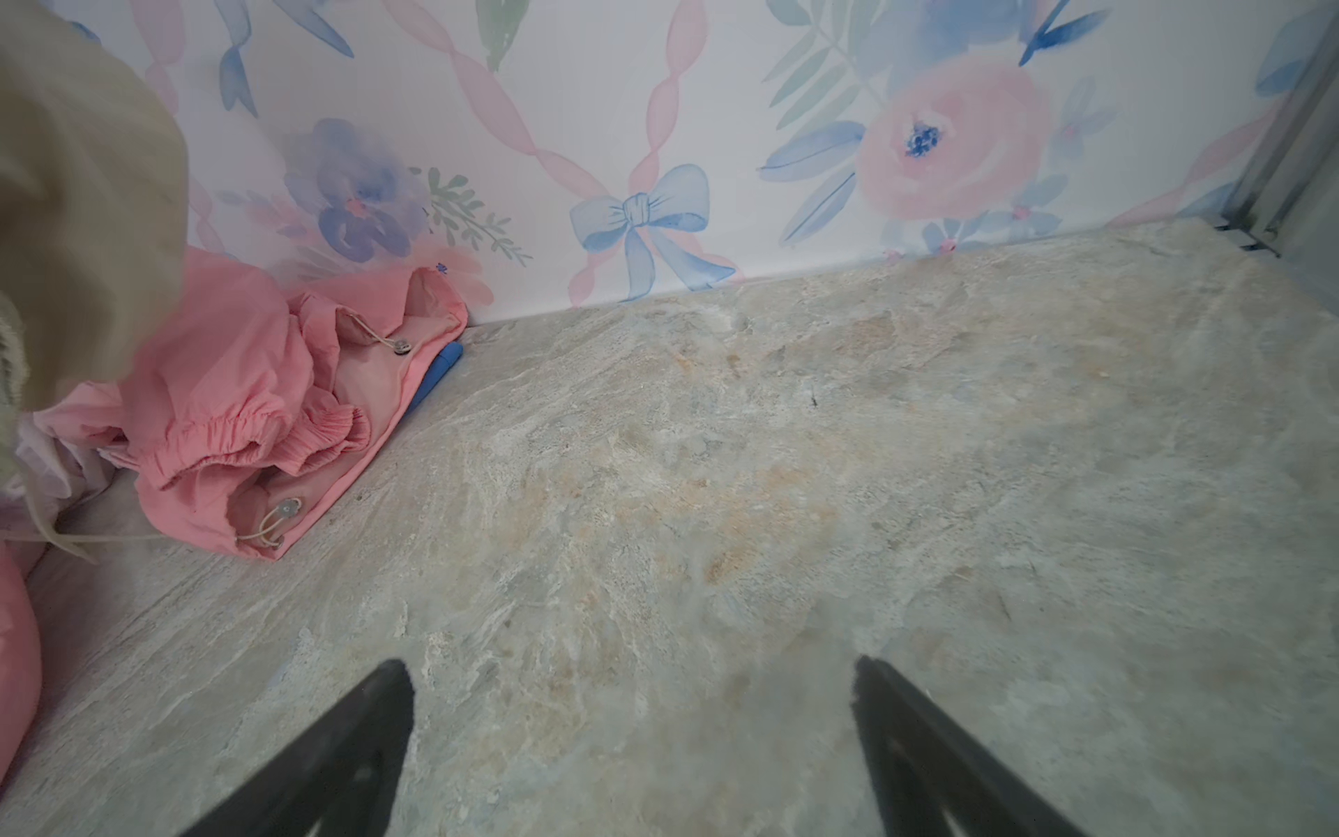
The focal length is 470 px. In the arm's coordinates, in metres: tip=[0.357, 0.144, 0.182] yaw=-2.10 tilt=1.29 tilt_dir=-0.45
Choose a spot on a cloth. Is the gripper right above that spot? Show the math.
Cloth: at (253, 411)
Going straight down, the gripper lands at: (727, 822)
Error right in the image ≈ -0.305 m
Error up in the image ≈ 0.222 m
Image right, in the arm's axes = (cos(yaw), sin(yaw)) = (cos(-2.10), sin(-2.10)) = (-0.505, -0.863)
Image up, in the arm's axes = (-sin(yaw), cos(yaw)) = (0.863, -0.505)
Move = error right * image right + error up * image up = -0.305 * (-0.505, -0.863) + 0.222 * (0.863, -0.505) = (0.346, 0.151) m
New position = tip + move = (0.357, 0.144) + (0.346, 0.151) = (0.703, 0.295) m
Distance to move = sqrt(0.346^2 + 0.151^2) = 0.378 m
Lined up (within 0.02 m)? 0.378 >= 0.02, so no
